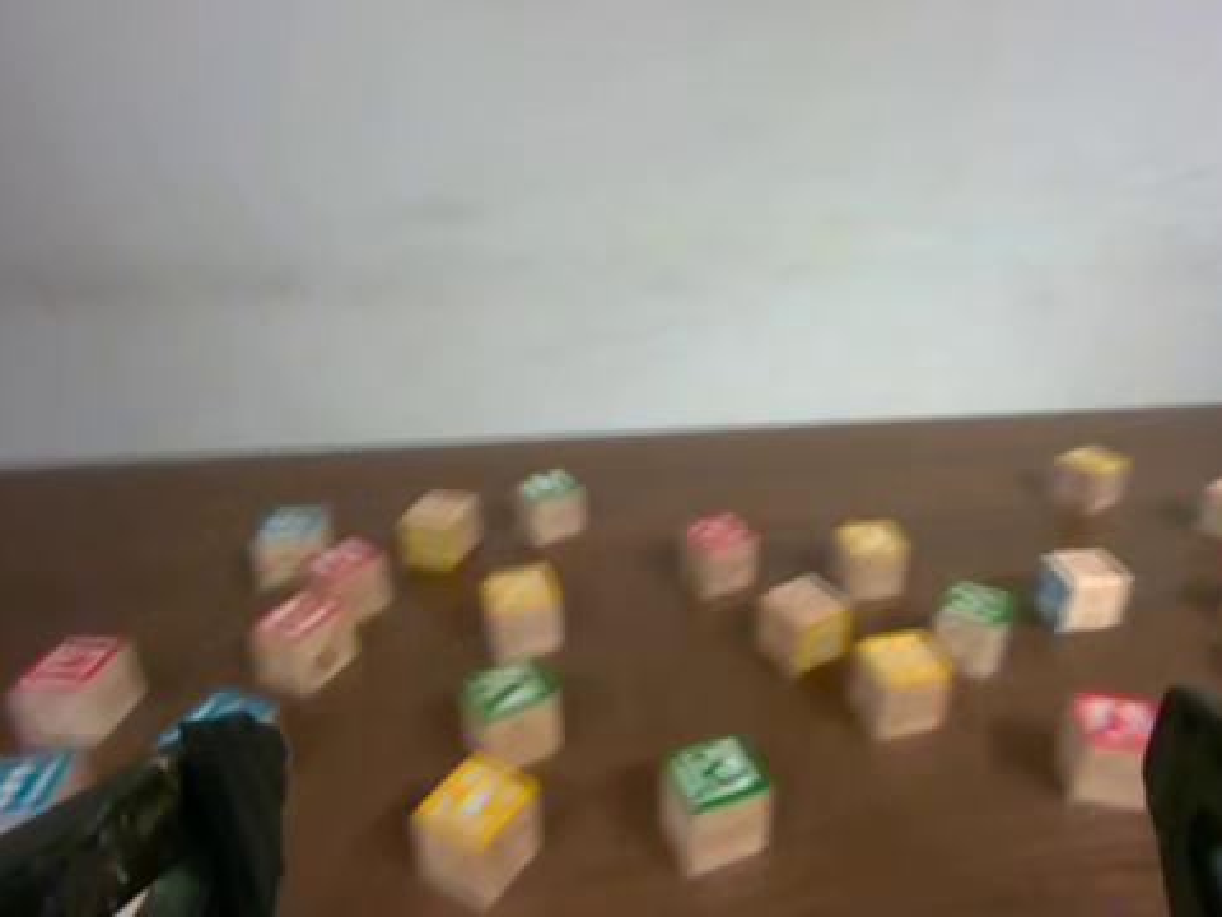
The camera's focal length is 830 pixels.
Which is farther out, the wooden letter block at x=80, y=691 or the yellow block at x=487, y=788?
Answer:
the wooden letter block
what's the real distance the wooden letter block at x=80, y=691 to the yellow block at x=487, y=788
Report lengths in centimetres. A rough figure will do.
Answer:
19cm
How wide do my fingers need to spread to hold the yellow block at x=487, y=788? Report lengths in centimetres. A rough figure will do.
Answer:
3cm
